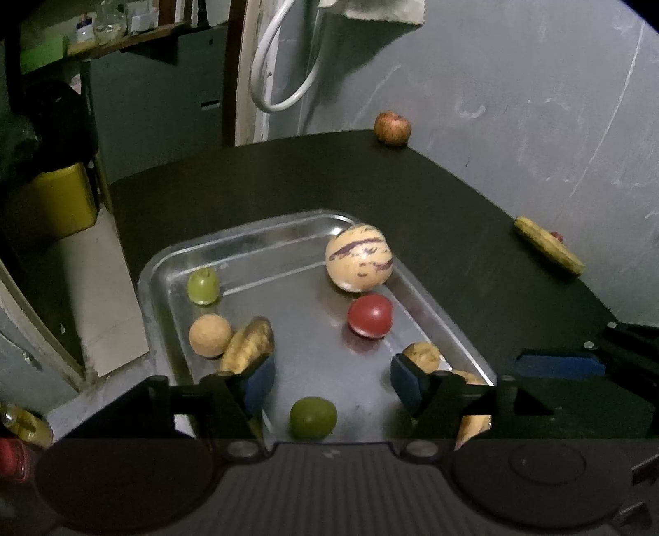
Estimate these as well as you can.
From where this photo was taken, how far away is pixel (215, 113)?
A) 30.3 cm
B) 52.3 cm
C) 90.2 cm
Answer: C)
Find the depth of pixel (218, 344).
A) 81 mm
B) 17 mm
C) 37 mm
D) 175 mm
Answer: D)
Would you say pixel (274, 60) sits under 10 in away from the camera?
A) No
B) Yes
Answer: A)
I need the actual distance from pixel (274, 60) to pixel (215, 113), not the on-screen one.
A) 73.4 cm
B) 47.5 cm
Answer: B)
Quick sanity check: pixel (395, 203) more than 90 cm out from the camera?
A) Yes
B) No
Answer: B)
